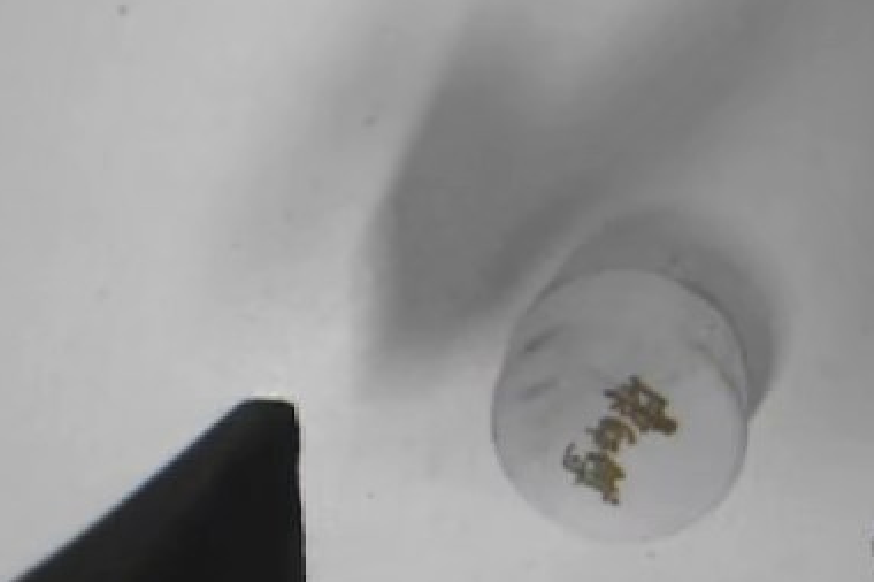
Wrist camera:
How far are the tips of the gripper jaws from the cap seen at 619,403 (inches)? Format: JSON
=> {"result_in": 0.3}
